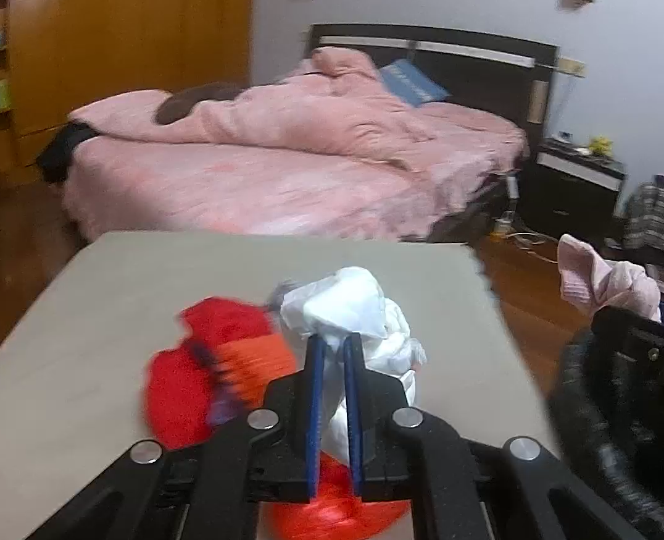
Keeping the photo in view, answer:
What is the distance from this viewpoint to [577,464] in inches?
8.81

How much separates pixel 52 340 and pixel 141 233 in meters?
0.256

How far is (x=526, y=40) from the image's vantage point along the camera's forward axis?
5.619 feet

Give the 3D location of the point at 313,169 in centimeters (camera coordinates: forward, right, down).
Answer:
(101.1, -5.0, -27.3)

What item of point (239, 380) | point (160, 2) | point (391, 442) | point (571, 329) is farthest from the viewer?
point (160, 2)

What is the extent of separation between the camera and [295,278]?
0.468 m

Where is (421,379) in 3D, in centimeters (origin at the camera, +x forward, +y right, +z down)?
(33.9, 8.3, 10.3)

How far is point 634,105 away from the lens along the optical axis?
4.797 feet

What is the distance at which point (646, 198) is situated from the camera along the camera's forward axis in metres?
1.422

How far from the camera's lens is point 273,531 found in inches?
7.44

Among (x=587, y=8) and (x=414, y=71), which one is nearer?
(x=587, y=8)

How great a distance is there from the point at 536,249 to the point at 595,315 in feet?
5.772

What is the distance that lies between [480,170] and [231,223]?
3.679ft

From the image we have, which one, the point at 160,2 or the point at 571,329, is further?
the point at 160,2

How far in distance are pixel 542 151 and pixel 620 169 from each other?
444 millimetres

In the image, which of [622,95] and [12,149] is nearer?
[622,95]

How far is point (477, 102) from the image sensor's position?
204.5 centimetres

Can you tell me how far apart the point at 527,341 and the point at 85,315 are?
1.210 m

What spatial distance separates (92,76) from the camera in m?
2.228

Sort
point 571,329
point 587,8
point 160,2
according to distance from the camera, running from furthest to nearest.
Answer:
point 160,2, point 587,8, point 571,329

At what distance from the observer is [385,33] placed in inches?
89.82

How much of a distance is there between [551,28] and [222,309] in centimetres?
237.5

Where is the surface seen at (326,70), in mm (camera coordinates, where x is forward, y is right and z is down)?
(1555, -27, -902)
